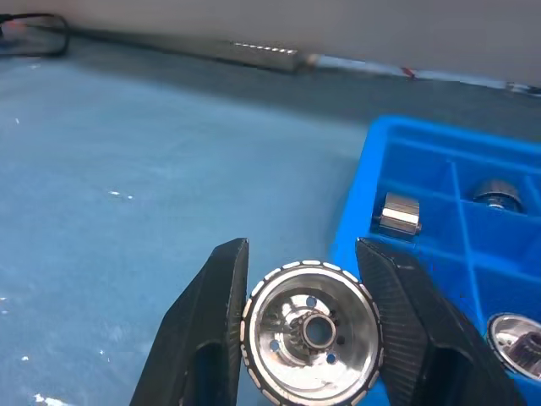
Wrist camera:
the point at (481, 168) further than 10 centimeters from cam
yes
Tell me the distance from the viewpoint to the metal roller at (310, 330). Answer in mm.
85 millimeters
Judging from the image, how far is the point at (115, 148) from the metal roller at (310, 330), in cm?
27.2 centimeters
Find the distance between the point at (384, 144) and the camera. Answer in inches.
8.7 inches
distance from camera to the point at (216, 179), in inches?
10.4 inches
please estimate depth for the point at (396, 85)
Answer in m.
0.485 meters
